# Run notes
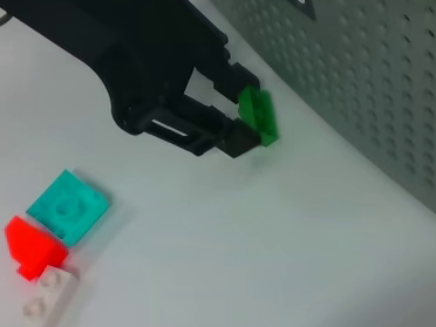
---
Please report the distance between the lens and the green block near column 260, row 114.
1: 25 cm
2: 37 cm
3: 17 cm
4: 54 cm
2
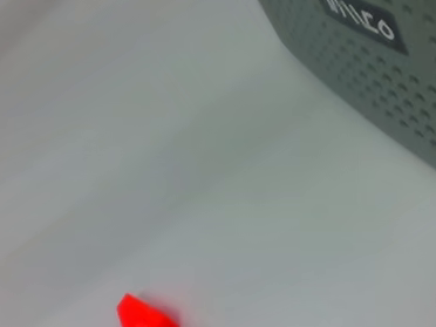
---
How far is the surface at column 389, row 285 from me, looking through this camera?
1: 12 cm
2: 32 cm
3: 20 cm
2
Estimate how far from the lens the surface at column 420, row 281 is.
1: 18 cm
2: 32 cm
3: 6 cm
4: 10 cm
2
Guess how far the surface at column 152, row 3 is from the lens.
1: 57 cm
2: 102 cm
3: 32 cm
1
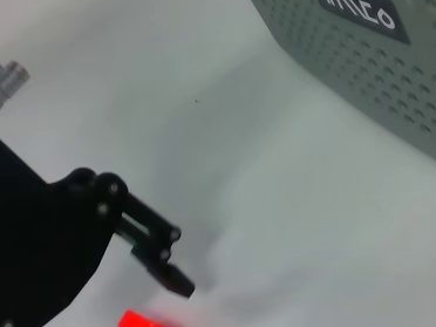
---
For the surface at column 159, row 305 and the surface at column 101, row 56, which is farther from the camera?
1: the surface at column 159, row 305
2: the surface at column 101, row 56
2
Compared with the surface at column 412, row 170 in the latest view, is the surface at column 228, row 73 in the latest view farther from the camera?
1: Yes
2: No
1
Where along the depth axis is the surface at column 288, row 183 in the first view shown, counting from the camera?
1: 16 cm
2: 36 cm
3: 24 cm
2
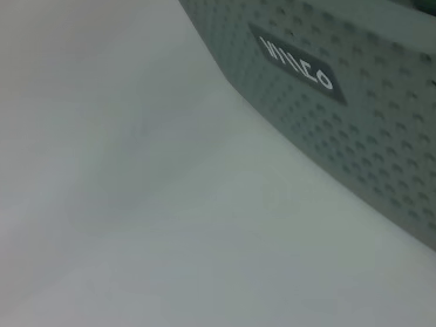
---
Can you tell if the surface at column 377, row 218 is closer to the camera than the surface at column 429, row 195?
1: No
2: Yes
1
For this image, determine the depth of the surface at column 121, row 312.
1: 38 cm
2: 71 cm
1
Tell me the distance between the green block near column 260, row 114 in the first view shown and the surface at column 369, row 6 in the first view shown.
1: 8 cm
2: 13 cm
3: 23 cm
2
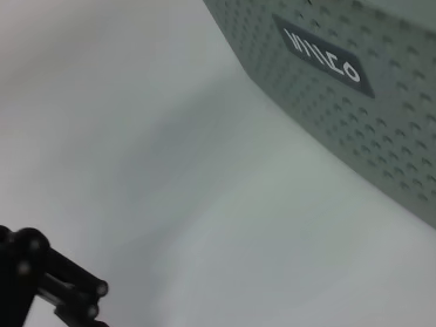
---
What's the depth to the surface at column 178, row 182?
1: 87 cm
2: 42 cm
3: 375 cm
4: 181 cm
2
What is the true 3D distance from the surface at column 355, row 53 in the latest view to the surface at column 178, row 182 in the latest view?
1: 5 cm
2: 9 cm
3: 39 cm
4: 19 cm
4
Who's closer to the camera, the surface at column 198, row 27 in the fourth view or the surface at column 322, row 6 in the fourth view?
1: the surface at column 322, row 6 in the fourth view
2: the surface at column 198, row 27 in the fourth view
1
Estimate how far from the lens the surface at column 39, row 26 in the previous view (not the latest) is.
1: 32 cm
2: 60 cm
2
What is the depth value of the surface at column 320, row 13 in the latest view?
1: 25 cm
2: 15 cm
1
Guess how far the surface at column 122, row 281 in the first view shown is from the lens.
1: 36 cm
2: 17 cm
1
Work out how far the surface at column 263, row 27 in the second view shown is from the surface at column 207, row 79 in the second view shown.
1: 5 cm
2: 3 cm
1
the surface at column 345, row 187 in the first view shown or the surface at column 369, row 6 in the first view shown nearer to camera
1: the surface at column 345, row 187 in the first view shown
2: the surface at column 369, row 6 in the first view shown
2
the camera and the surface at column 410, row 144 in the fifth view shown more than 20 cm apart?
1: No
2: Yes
2
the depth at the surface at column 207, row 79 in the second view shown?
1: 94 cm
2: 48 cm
2
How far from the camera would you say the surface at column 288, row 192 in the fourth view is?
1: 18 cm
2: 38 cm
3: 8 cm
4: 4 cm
2
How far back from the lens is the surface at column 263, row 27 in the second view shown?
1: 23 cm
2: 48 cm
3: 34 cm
2
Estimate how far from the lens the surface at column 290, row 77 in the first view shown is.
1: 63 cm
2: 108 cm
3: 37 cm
3
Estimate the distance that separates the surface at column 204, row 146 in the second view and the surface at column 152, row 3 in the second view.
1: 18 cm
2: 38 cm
1
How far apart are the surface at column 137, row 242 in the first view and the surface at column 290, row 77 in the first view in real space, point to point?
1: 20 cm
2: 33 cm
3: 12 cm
3
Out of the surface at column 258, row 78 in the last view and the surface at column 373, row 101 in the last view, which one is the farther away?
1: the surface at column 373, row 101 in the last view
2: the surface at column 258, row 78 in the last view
2
